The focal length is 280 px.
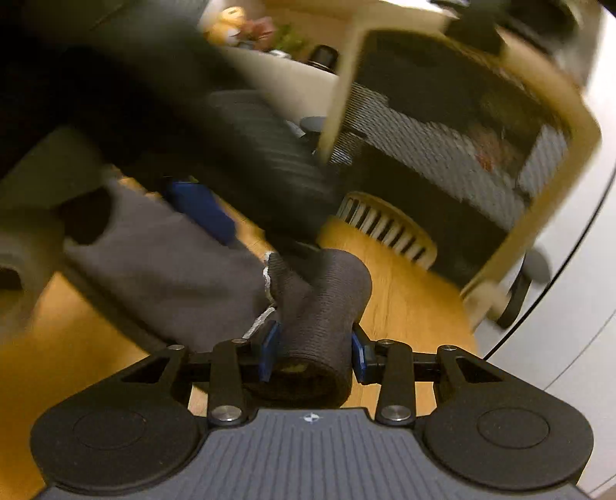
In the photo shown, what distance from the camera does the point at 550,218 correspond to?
323mm

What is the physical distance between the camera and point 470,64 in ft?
0.943

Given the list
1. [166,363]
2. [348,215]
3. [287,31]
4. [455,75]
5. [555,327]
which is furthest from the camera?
[287,31]

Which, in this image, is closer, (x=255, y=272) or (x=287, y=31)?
(x=255, y=272)

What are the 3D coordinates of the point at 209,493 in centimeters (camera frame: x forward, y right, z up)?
(3.3, -1.7, -3.7)

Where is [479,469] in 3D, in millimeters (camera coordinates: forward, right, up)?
(34, 30, -37)

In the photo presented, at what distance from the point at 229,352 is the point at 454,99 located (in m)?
0.441

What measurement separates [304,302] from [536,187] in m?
0.406

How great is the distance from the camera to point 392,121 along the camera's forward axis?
43.0 cm

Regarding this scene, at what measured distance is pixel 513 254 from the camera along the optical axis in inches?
15.12

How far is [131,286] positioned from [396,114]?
1.468ft

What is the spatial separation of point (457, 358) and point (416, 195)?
41.4 cm

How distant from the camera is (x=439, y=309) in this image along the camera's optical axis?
0.343 m

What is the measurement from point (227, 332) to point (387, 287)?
8.26 inches

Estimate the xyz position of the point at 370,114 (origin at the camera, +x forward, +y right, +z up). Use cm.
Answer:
(45.0, 10.2, 25.4)

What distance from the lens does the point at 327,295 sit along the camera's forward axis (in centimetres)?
13.0

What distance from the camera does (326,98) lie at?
1.151m

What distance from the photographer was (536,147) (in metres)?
0.291

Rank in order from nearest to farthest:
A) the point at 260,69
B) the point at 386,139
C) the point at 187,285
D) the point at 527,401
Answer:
1. the point at 527,401
2. the point at 187,285
3. the point at 386,139
4. the point at 260,69

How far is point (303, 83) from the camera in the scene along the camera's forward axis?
1177 mm

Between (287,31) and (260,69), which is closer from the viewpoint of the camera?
(260,69)

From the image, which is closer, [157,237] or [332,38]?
[157,237]

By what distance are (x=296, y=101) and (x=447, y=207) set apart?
107.4 centimetres
